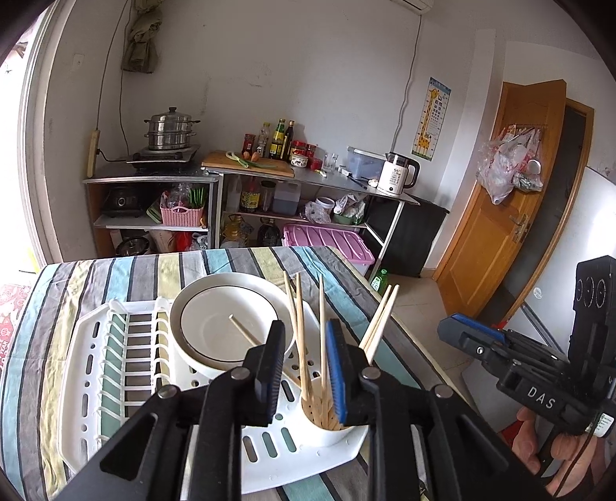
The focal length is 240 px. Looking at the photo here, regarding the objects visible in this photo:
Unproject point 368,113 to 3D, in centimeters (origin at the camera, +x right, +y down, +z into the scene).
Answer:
(41.4, -93.0, 142.1)

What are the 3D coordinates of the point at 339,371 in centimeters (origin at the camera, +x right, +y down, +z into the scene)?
(1.2, 4.6, 8.3)

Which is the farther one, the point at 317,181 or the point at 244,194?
the point at 244,194

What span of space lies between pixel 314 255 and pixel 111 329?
450mm

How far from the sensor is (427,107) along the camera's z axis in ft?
4.77

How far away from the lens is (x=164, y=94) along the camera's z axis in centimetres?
103.4

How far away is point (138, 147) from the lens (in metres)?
1.13

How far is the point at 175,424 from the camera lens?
52mm

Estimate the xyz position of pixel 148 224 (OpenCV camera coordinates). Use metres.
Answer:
(-0.791, -0.138, 1.012)

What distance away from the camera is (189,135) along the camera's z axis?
103.6 centimetres

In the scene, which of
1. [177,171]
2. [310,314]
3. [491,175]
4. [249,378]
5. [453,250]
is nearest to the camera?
[249,378]

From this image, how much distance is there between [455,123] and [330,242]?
151.8 cm

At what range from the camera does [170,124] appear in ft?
3.02

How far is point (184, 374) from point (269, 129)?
142.6 cm

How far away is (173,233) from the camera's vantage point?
1.32 meters

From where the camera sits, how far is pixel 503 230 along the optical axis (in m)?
1.19

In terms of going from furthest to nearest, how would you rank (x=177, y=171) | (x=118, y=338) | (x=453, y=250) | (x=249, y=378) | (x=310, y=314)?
(x=453, y=250), (x=177, y=171), (x=310, y=314), (x=118, y=338), (x=249, y=378)

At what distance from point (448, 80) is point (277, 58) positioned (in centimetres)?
133.3

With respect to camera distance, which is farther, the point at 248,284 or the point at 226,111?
the point at 226,111

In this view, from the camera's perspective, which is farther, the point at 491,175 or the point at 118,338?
the point at 491,175

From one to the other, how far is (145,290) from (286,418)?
0.31 meters

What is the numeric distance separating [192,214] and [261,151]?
596 millimetres

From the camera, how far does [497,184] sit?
1070 mm
